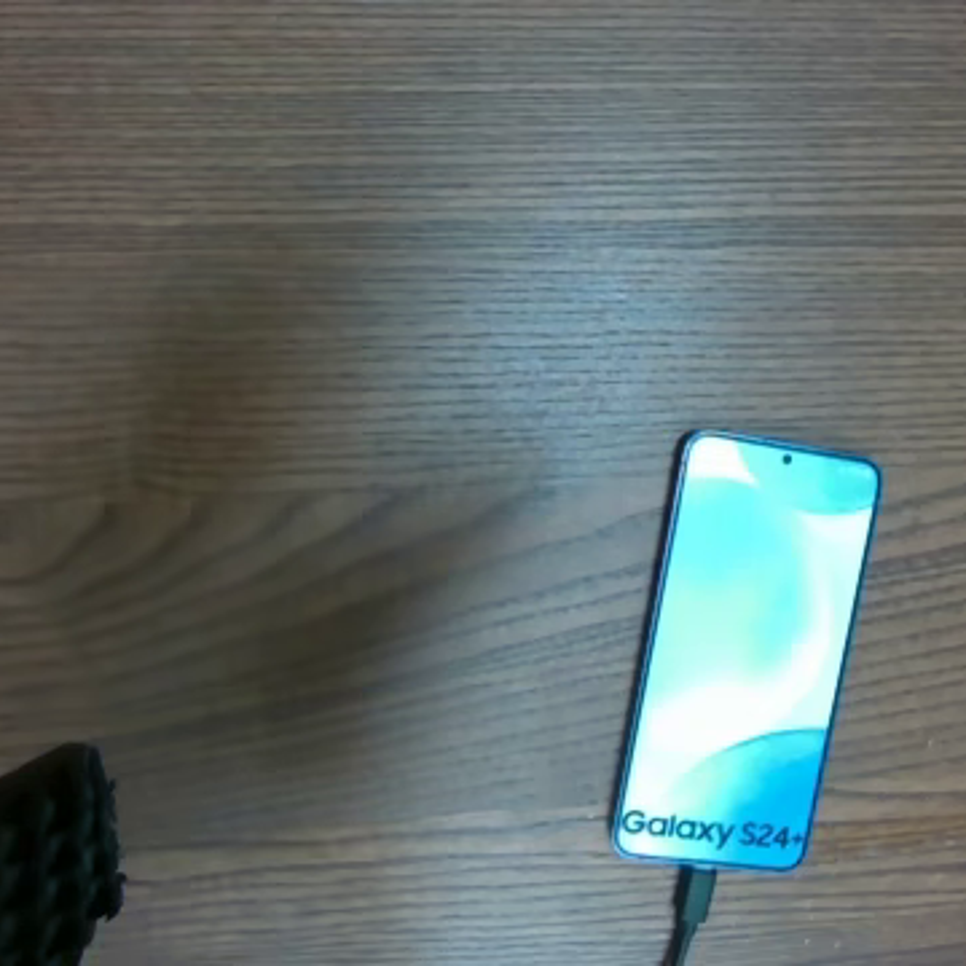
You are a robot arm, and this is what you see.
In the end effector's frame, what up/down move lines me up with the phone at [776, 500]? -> down by 2.7 in
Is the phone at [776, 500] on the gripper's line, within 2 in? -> no
